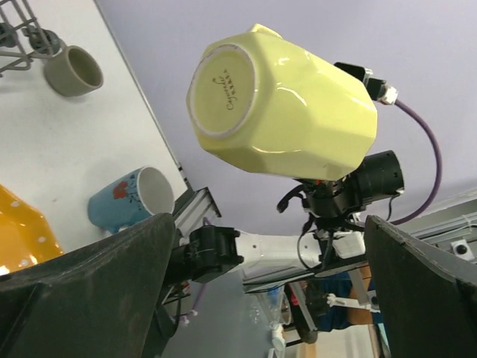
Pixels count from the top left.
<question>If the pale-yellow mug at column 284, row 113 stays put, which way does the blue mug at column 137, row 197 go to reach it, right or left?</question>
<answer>right</answer>
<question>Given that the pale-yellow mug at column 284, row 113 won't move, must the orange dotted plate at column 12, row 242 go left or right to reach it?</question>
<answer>right</answer>
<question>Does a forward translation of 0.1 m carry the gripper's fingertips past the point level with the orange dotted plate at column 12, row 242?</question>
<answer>yes</answer>
